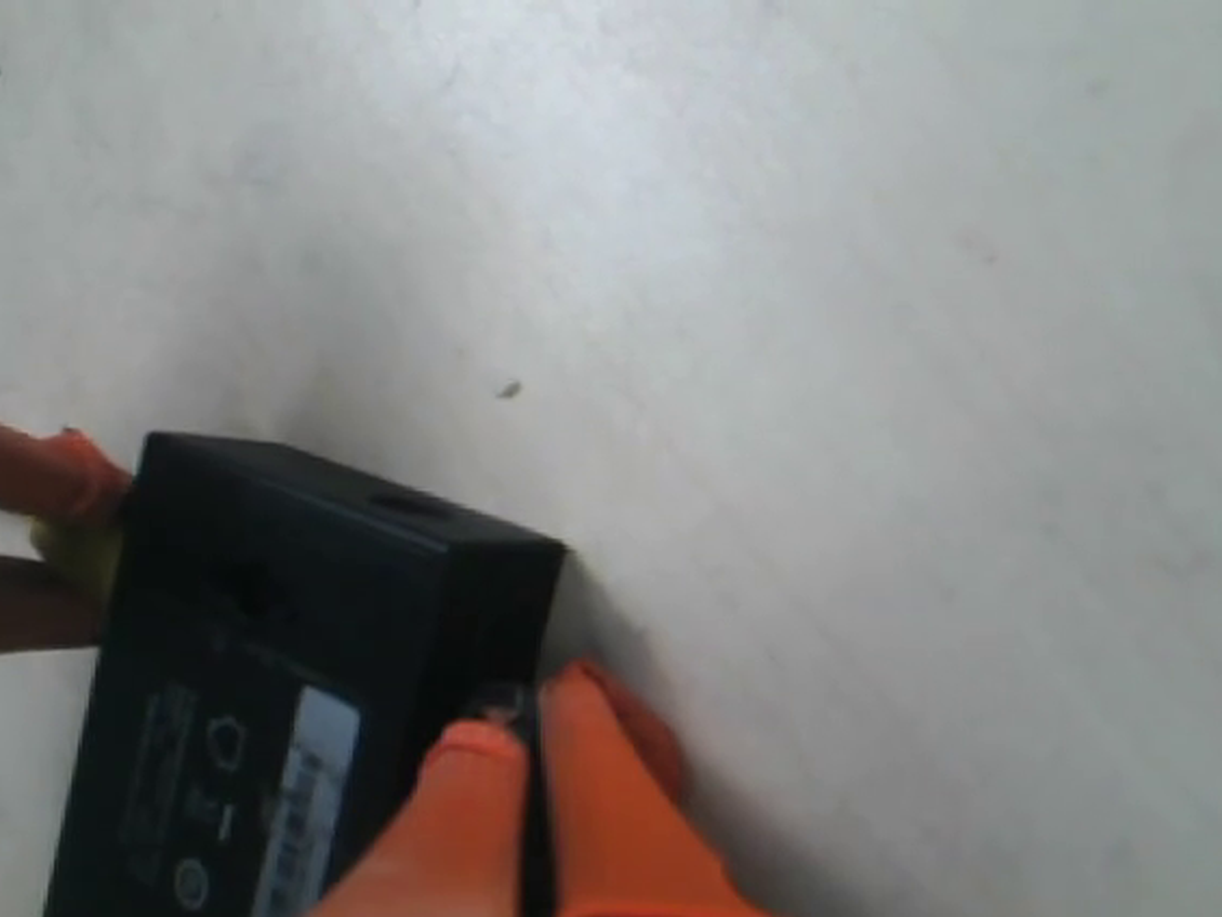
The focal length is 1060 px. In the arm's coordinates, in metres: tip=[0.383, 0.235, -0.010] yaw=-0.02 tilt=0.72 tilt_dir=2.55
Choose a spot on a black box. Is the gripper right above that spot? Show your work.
Black box: at (314, 610)
Where the gripper would land: (538, 754)
Error right in the picture ≈ -0.013 m
Error up in the picture ≈ 0.017 m
Picture right, in the arm's axes = (cos(yaw), sin(yaw)) = (cos(-0.02), sin(-0.02)) = (1.000, -0.020)
Picture up, in the arm's axes = (-sin(yaw), cos(yaw)) = (0.020, 1.000)
Move = error right × picture right + error up × picture up = -0.013 × (1.000, -0.020) + 0.017 × (0.020, 1.000) = (-0.013, 0.017) m
Goal = tip + move = (0.383, 0.235) + (-0.013, 0.017) = (0.370, 0.252) m
Distance to move = √((-0.013)² + 0.017²) = 0.021 m
Lined up (within 0.02 m)? 0.021 ≥ 0.02, so no
